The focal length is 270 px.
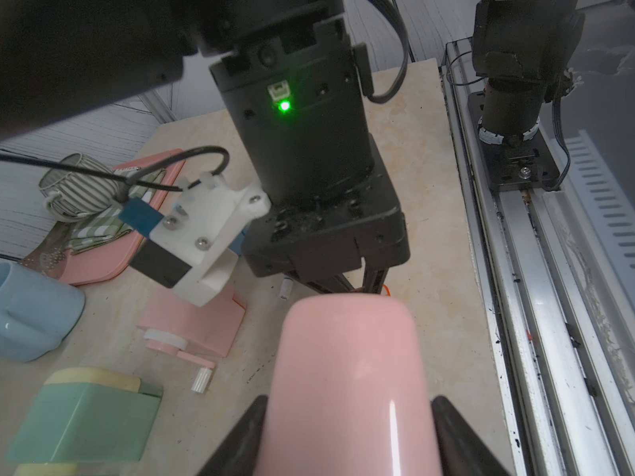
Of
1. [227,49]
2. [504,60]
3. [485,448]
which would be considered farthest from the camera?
[504,60]

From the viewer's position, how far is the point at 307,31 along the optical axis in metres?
0.093

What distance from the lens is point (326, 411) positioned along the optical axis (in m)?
0.070

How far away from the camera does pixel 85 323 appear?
1.235 ft

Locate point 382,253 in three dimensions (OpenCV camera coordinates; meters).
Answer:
(0.027, 0.006, 0.105)

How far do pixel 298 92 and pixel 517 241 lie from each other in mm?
260

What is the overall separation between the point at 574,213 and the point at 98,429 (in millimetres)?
455

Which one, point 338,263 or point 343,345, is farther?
point 338,263

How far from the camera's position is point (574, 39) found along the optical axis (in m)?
0.236

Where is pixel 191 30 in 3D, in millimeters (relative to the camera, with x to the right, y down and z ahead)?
(-39, -61, 92)

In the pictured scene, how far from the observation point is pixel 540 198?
26.6 centimetres

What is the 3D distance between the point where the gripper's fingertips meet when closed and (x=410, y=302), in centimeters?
17.6

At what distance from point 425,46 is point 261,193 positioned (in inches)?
22.98

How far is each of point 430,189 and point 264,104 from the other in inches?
11.02

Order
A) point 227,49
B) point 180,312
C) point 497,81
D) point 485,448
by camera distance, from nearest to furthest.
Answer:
1. point 485,448
2. point 227,49
3. point 180,312
4. point 497,81

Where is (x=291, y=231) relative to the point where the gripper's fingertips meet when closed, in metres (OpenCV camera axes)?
(-0.019, -0.057, 0.012)

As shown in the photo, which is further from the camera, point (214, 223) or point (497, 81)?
point (497, 81)

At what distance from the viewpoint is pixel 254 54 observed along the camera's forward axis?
0.091 meters

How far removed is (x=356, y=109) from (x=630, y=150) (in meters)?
0.365

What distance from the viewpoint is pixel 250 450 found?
0.072 metres

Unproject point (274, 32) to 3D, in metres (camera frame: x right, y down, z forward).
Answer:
(-0.013, -0.062, 0.091)

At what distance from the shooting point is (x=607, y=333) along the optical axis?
17.8cm

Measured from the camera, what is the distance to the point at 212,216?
14.4cm

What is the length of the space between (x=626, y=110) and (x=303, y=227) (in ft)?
1.474

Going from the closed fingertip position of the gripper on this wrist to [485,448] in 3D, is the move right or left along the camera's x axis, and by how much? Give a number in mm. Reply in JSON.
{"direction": "right", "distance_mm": 34}

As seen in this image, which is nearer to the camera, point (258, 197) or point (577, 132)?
point (258, 197)

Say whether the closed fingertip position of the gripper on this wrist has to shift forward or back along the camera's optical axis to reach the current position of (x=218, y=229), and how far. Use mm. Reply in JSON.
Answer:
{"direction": "forward", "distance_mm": 53}
